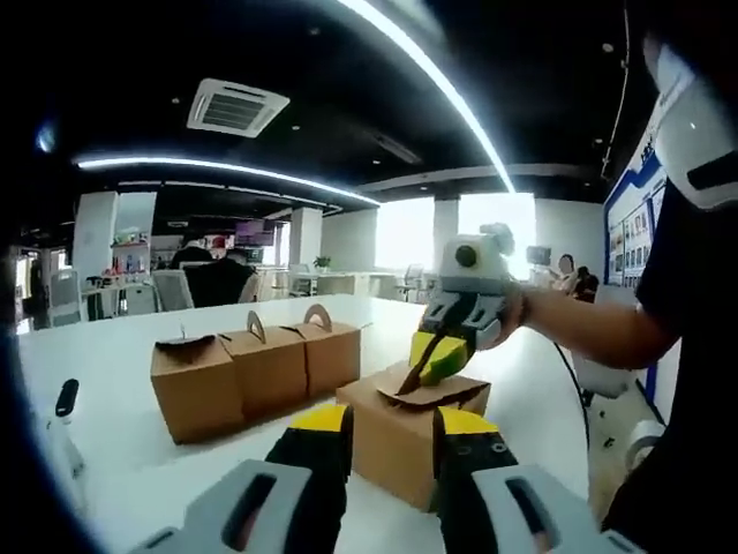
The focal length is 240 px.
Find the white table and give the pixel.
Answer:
[115,346]

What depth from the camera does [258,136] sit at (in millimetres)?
2256

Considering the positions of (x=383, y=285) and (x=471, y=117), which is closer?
(x=471, y=117)

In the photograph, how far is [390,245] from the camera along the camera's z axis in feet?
17.499

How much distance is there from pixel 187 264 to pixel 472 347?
2.684 m

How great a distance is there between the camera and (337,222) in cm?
604.3

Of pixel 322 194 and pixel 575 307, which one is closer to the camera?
pixel 575 307

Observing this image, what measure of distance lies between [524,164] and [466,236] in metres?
3.799

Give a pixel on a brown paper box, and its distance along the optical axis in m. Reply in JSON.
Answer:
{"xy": [398, 444], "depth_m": 0.140}

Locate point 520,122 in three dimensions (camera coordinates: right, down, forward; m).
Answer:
(1.506, -1.966, 1.914)

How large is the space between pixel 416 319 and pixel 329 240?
586.5 cm

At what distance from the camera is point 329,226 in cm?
621.6

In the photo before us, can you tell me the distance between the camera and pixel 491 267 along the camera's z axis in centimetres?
23.5

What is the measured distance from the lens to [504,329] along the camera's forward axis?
25.3cm

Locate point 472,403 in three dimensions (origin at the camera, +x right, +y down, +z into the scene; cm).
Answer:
(6.5, 8.1, 16.6)

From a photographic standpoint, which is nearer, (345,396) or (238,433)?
(345,396)

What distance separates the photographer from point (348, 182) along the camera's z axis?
14.508 feet

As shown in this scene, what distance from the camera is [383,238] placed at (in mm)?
5396

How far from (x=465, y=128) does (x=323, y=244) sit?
488.0cm
